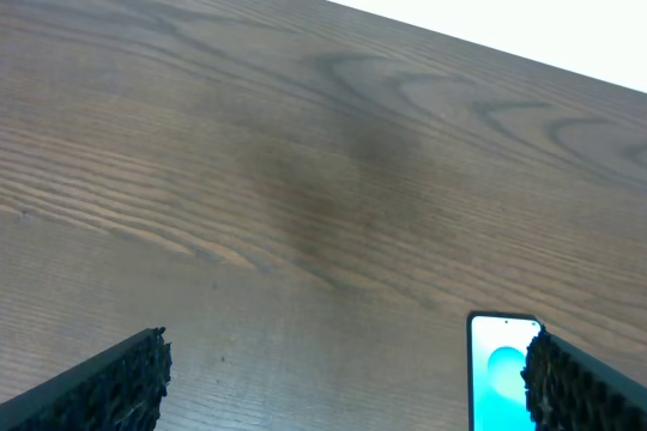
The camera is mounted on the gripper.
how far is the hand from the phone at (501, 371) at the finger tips 32.3 cm
